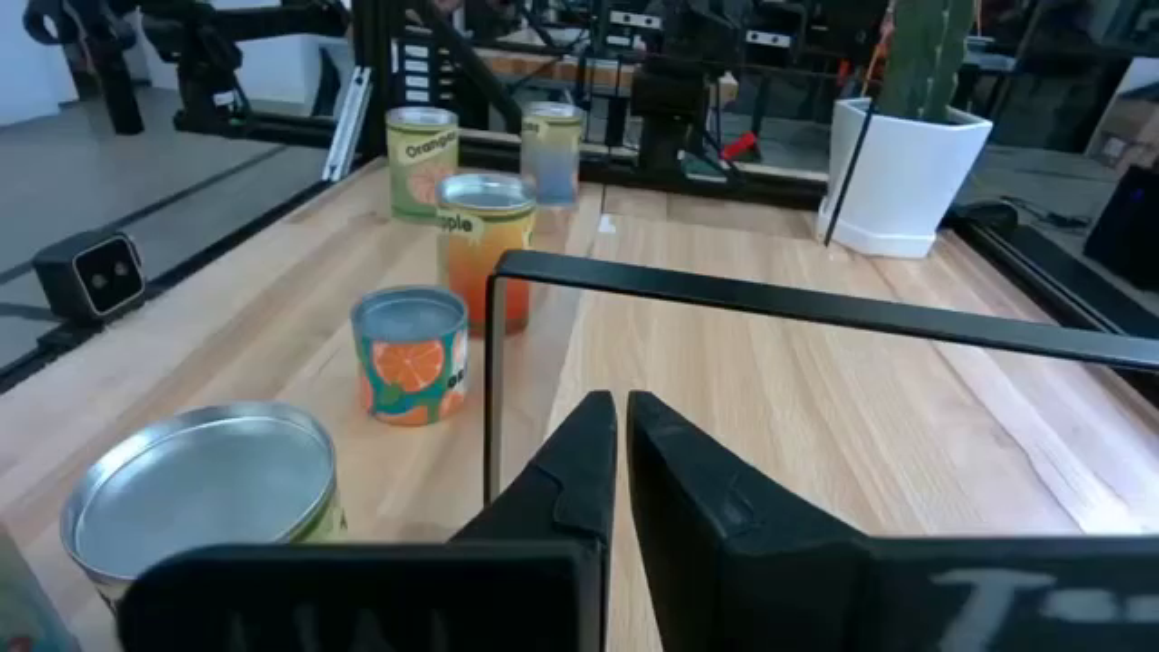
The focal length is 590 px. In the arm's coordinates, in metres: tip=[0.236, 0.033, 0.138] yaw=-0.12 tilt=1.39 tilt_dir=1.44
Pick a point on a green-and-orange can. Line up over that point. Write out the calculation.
Green-and-orange can: pixel (484, 200)
Going straight down, the gripper lands: below the image
Offset right in the image ≈ -0.064 m
Offset up in the image ≈ 0.277 m
Image right, in the arm's axes = (cos(yaw), sin(yaw)) = (cos(-0.12), sin(-0.12)) = (0.993, -0.120)
Image up, in the arm's axes = (-sin(yaw), cos(yaw)) = (0.120, 0.993)
Move = offset right · image right + offset up · image up = -0.064 · (0.993, -0.120) + 0.277 · (0.120, 0.993) = (-0.030, 0.283) m
Goal = tip + move = (0.236, 0.033) + (-0.030, 0.283) = (0.206, 0.316) m
Length of the move = √((-0.030)² + 0.283²) = 0.285 m
Lined up to begin with (within 0.02 m)? 0.285 ≥ 0.02, so no
